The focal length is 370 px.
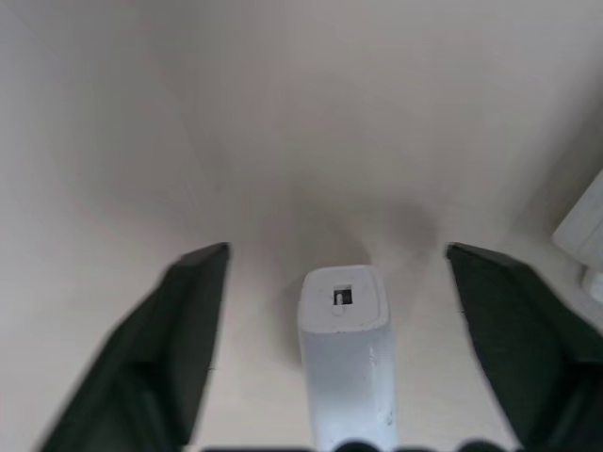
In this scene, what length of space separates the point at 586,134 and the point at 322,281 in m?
0.087

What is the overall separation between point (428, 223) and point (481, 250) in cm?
2.4

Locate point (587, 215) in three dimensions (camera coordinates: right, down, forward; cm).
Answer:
(8.5, -0.3, 11.0)

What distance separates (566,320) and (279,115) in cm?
8.7

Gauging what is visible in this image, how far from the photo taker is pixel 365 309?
9.3 cm

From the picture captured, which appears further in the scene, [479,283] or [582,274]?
[582,274]

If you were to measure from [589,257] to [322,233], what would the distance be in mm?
82

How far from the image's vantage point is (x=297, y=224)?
12.0cm

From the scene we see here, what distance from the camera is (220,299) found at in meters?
0.104

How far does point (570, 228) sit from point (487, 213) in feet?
0.082

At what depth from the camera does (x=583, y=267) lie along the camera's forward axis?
117 mm

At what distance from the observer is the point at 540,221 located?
4.51 inches

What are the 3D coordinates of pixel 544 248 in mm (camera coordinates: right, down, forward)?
(76, 7, 117)

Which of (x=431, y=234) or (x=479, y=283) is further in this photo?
(x=431, y=234)

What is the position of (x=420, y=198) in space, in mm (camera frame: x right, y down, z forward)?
(37, -9, 116)

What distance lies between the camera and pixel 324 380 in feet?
0.303

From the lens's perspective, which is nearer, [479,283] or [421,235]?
[479,283]

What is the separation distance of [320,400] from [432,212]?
0.065m

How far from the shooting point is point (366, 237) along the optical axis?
120 millimetres

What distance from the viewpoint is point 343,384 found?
92mm

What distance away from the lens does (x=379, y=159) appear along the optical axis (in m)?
0.113
